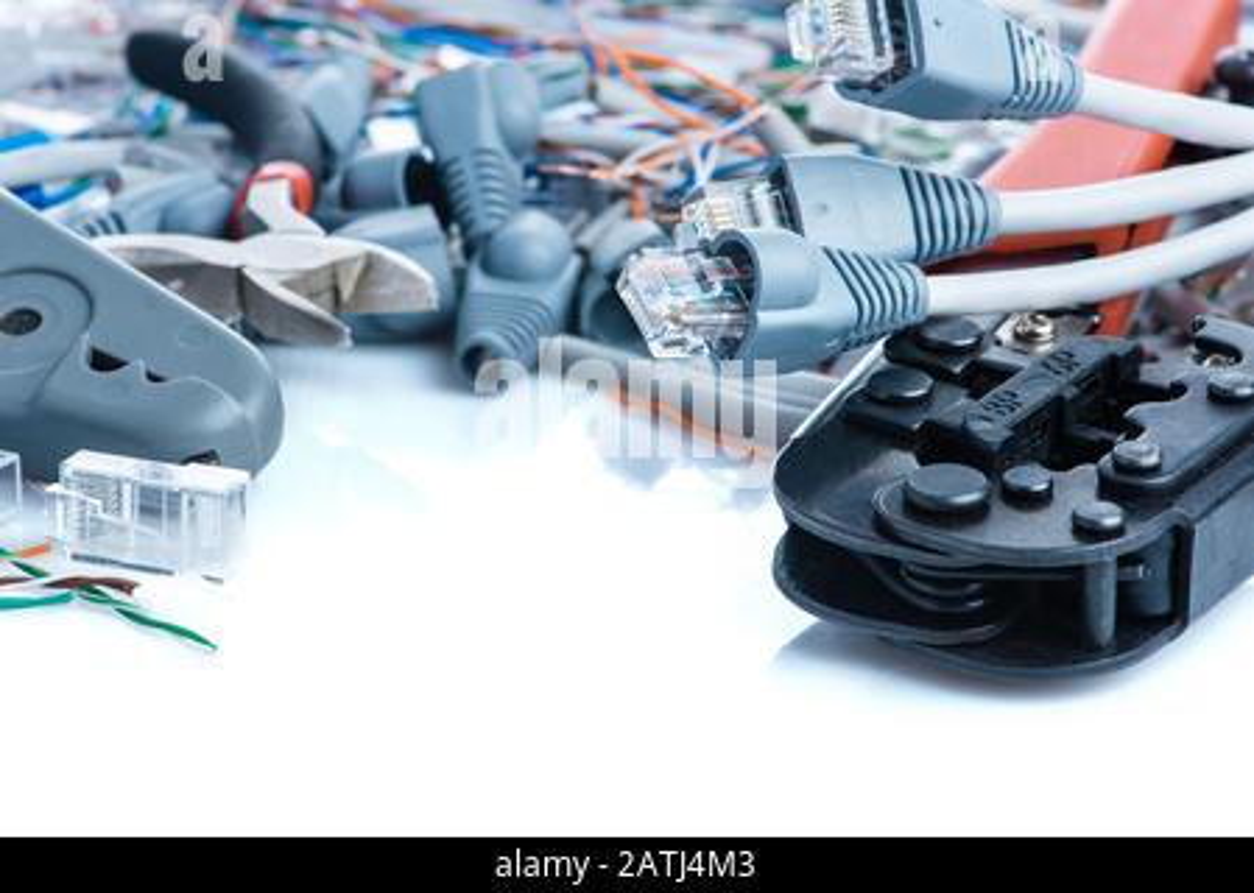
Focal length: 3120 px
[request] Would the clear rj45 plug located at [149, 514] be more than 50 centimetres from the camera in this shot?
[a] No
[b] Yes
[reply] [a]
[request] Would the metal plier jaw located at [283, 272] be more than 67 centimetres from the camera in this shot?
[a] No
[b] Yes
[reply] [a]
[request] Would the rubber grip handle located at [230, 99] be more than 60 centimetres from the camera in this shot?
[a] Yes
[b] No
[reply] [b]
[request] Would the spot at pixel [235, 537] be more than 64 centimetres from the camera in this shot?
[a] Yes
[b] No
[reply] [b]
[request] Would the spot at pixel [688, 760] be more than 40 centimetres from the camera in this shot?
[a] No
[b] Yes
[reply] [a]
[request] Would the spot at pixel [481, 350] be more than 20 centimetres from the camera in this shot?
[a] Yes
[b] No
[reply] [a]
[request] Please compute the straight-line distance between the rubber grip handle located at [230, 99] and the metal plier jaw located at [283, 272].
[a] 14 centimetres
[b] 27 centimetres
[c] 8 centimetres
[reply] [c]
